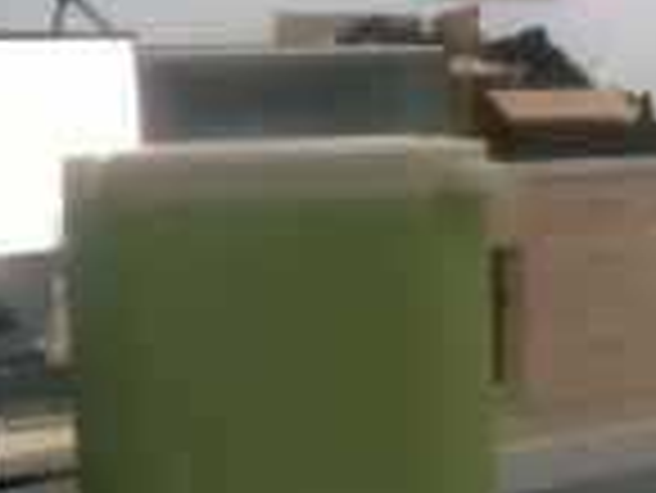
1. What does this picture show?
A blurry indoor view of a large green, box-like object with a cream top edge, with a bright white screen-like panel on the left and pale drawers and cardboard boxes behind it.
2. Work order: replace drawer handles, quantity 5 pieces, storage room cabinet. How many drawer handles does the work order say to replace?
5 pieces
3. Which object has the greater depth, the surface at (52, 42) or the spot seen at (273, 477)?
the surface at (52, 42)
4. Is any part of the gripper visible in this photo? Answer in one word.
No
